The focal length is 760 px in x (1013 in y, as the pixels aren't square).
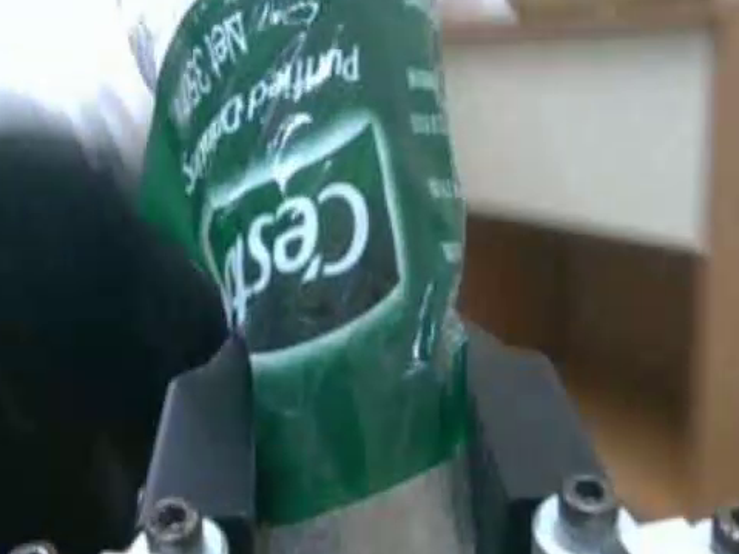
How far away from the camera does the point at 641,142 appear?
72.6 centimetres

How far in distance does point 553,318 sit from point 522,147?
0.36 metres

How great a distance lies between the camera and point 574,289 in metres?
1.16

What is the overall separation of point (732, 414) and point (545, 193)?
0.24 m

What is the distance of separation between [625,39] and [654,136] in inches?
2.84

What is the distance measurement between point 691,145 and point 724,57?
60mm

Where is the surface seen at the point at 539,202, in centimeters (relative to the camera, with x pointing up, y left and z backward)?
(5.9, -17.8, -82.9)

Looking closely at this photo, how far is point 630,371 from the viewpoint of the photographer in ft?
3.49

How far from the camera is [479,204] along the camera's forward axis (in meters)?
0.89

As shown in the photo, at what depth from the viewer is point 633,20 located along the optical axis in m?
0.71

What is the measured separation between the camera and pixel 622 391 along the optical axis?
1015mm

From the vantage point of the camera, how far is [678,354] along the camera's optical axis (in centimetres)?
103.4

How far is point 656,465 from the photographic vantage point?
2.813 feet

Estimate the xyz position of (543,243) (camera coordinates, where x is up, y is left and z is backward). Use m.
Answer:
(0.036, -0.245, -1.112)

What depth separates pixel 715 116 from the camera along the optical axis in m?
0.67

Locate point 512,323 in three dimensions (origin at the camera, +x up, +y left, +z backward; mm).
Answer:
(-49, -198, -1091)
